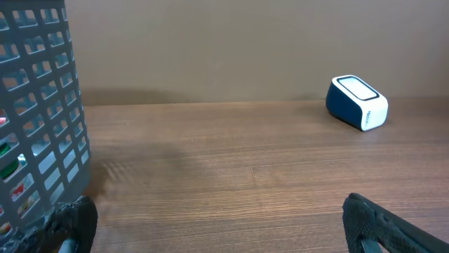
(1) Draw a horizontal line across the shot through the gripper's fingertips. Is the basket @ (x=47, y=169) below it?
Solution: no
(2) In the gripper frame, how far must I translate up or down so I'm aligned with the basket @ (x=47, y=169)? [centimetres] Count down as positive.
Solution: 7.6
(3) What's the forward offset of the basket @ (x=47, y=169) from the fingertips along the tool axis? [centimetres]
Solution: 12.7
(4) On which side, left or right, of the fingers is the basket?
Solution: left
